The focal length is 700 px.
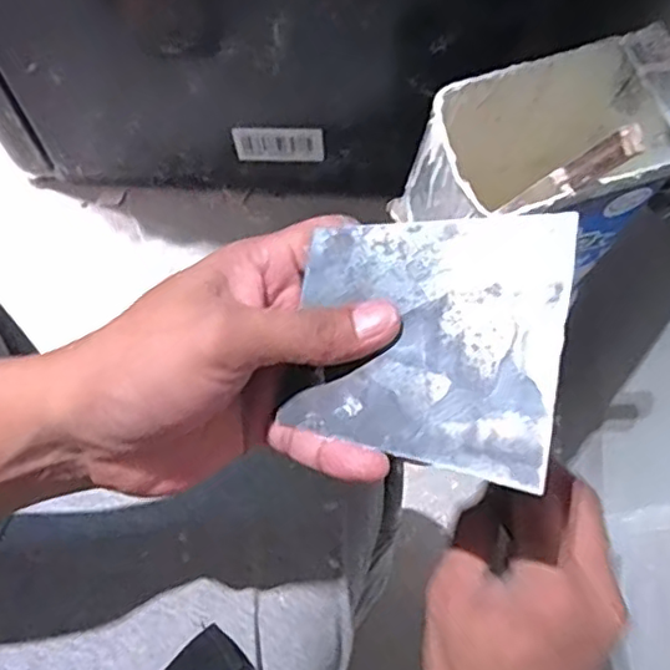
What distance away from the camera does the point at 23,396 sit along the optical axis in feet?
0.816

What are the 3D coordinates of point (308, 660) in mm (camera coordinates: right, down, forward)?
(-15, 178, 380)

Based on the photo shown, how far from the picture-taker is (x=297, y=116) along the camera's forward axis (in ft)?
2.543

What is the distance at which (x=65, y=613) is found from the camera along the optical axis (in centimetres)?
37.7

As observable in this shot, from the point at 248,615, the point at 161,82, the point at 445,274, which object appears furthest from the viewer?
the point at 161,82

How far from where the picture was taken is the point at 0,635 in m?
0.368

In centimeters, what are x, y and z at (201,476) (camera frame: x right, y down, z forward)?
(-5.2, 5.5, 27.2)

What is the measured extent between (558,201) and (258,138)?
17.68 inches

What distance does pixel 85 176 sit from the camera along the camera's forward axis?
0.879 metres

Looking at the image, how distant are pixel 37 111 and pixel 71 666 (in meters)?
0.627

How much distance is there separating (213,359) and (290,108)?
591 mm

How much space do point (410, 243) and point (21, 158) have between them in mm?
766

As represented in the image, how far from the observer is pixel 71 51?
27.65 inches

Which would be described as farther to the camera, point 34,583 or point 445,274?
point 34,583

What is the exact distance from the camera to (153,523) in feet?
1.259

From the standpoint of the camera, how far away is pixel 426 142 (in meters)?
0.472

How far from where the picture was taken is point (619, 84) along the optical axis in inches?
19.95

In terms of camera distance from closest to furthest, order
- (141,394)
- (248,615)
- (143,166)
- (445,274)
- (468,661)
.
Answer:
(141,394) < (445,274) < (468,661) < (248,615) < (143,166)

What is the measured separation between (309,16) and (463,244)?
499mm

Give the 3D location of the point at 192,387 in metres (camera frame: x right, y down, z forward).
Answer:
(-0.048, 0.018, 0.236)

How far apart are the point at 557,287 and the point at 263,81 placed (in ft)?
1.884

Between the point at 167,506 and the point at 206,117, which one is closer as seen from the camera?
the point at 167,506

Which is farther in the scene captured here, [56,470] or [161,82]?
[161,82]
